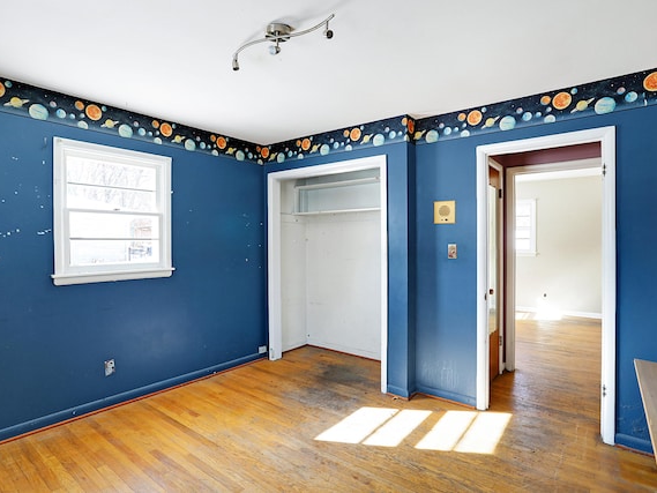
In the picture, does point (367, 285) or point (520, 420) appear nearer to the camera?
point (520, 420)

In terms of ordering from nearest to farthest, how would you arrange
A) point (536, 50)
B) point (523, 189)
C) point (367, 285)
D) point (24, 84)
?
point (536, 50)
point (24, 84)
point (367, 285)
point (523, 189)

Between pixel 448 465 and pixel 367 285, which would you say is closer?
pixel 448 465

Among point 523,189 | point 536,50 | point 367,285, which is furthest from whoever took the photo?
point 523,189

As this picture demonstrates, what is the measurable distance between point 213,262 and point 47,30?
2.33 meters

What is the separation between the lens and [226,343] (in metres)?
3.95

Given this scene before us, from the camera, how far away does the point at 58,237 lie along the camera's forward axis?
2700mm

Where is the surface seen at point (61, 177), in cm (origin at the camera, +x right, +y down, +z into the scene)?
(-202, -52, 273)

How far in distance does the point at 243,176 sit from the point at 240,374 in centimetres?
216

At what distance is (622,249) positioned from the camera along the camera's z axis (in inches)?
99.3

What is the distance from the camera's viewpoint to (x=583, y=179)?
22.2 ft

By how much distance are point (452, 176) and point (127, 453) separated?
321cm

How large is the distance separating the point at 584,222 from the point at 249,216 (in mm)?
6049

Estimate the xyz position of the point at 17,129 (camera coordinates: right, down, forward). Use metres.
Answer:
(-2.19, -0.82, 2.53)

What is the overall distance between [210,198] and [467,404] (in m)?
3.09

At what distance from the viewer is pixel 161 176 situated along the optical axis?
11.1ft

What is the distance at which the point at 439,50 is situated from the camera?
2147 mm

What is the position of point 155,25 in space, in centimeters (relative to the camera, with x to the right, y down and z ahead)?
(-89, -113, 186)

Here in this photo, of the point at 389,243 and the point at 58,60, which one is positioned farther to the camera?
the point at 389,243

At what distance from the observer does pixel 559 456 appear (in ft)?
7.93

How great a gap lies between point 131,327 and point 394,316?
2343mm

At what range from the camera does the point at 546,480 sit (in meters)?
2.17

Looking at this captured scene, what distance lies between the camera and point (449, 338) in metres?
3.26
